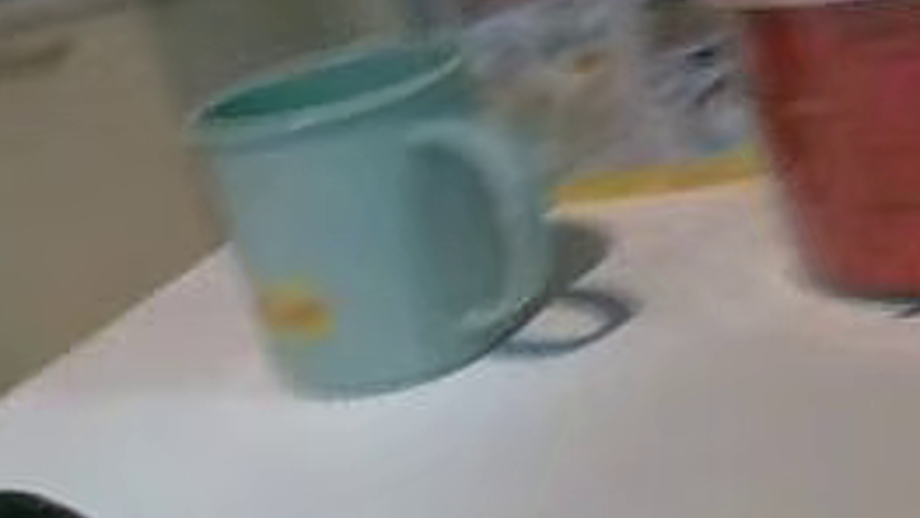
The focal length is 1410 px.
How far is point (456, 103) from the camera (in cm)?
37.1
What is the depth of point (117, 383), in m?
0.456
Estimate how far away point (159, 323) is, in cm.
49.9
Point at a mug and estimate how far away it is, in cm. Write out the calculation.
Pixel: (386, 211)
Edge pixels: (242, 262), (534, 164)
Size in the image = √((534 − 242)² + (262 − 164)²) = 308 px
Real size ≈ 8.7 cm
Depth = focal length × real size / size in the image = 1410 × 8.7 / 308 = 39.8 cm
